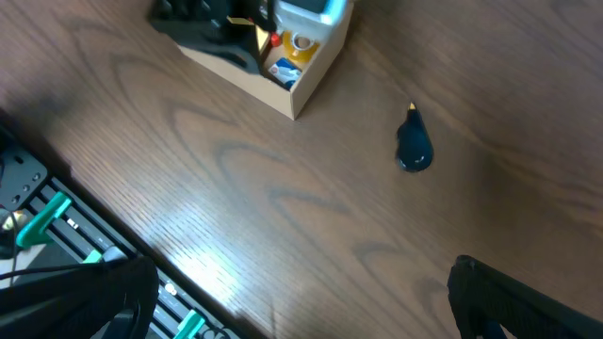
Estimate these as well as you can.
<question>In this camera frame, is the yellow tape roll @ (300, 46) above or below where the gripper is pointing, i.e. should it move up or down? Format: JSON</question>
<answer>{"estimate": "up"}</answer>
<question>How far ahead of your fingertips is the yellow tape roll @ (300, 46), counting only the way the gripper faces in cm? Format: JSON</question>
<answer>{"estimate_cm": 40}</answer>
